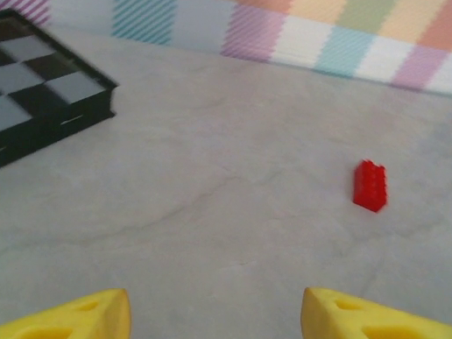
From the camera's perspective, does the hand sit right or left of the small red toy block at 370,188?
Left.

In the picture, is the chequerboard at 17,92 further left or further right than the small red toy block at 370,188?
Left.

To head to the chequerboard at 17,92, should the small red toy block at 370,188 move down or up in the image?
Up.

Would the fingertips overshoot the small red toy block at 370,188 if the gripper advanced 54 cm?
Yes.

